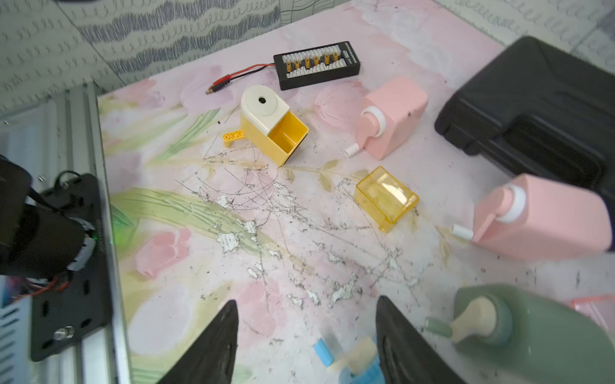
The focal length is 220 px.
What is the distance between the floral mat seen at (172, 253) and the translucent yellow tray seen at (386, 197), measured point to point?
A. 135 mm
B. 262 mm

B

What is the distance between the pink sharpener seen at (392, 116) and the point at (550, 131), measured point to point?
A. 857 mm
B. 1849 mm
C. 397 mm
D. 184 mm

D

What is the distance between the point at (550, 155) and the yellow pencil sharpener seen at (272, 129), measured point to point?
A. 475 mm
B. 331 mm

B

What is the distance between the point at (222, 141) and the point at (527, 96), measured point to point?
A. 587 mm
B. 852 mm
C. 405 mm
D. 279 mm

C

